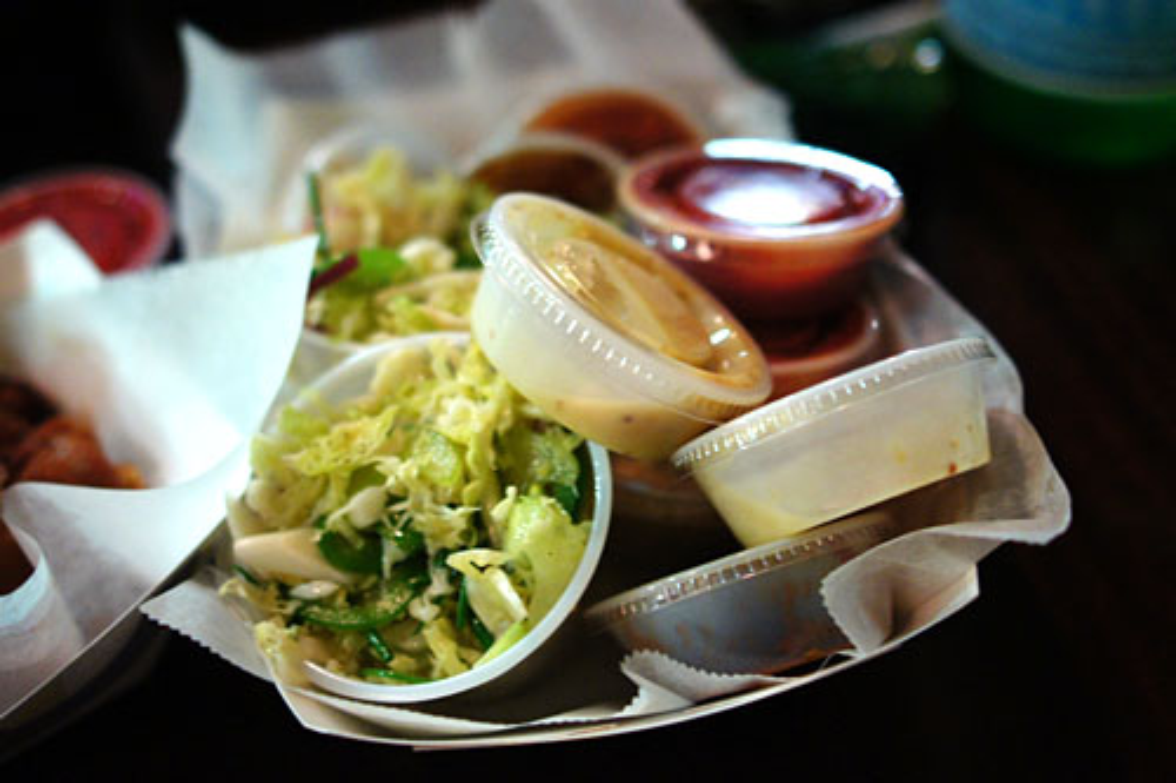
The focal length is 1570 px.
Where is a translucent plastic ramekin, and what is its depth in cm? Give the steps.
Location: (845, 443)
Edge pixels: (706, 494), (981, 391)
Size in pixels = sqrt((981 - 706)**2 + (494 - 391)**2) = 294 px
Physical size ~ 5.9 cm
Distance = focal length * physical size / size in pixels = 1570 * 5.9 / 294 = 31.5 cm
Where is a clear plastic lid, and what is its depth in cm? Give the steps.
Location: (831, 398)
Edge pixels: (671, 459), (984, 339)
Size in pixels = sqrt((984 - 671)**2 + (459 - 339)**2) = 335 px
Physical size ~ 6.7 cm
Distance = focal length * physical size / size in pixels = 1570 * 6.7 / 335 = 31.4 cm
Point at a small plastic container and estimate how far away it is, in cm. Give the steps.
Location: (539, 636)
Edge pixels: (403, 339), (506, 687)
Size in pixels = sqrt((506 - 403)**2 + (687 - 339)**2) = 363 px
Physical size ~ 7.7 cm
Distance = focal length * physical size / size in pixels = 1570 * 7.7 / 363 = 33.3 cm
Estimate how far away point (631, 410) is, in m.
0.326
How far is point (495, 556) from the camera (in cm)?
32.5
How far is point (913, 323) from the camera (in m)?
0.386
